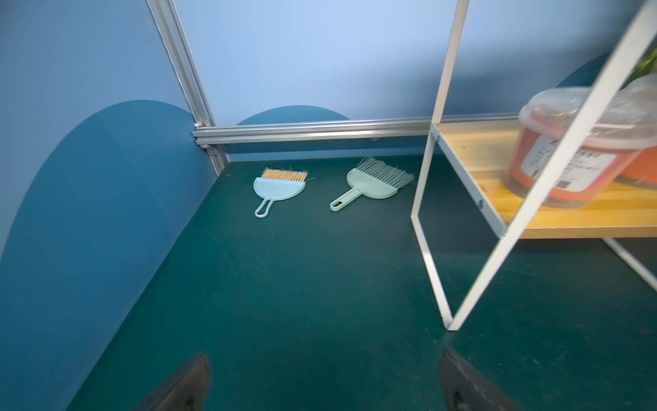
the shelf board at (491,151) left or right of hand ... Right.
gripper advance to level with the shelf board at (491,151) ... 18.4 centimeters.
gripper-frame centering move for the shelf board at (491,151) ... 17.7 centimeters to the right / 4.0 centimeters up.
